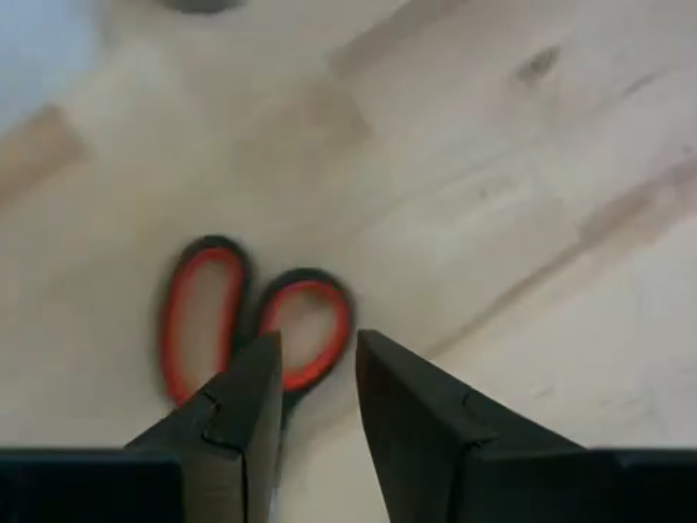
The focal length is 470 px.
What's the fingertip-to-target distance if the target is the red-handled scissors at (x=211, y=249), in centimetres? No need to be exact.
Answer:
8 cm
